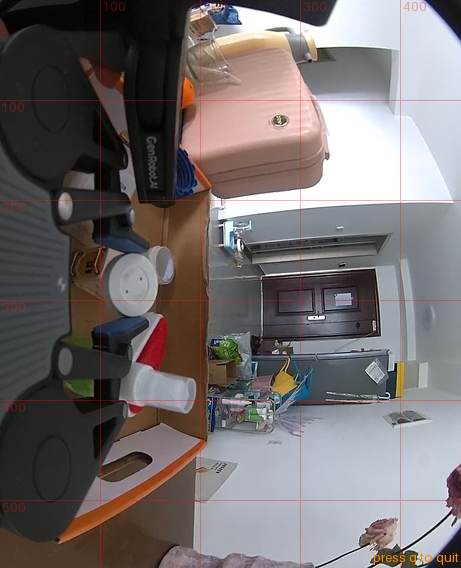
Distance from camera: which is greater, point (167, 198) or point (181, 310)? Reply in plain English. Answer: Probably point (181, 310).
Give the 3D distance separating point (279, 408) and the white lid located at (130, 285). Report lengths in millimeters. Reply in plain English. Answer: Approximately 2168 mm.
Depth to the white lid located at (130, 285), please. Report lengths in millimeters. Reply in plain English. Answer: Estimated at 133 mm.
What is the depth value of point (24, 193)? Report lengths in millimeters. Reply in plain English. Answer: Point (24, 193) sits about 41 mm away.
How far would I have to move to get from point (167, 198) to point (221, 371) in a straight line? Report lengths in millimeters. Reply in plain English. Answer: About 2056 mm.
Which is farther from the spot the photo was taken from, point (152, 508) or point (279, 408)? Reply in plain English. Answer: Point (279, 408) lies farther out.
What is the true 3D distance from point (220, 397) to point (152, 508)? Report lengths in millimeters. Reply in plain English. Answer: I'd say 1633 mm.
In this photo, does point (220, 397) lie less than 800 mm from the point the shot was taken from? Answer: no
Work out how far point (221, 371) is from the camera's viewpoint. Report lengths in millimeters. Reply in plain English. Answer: Approximately 2048 mm.
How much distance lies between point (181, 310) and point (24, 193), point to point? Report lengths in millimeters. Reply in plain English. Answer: I get 288 mm.
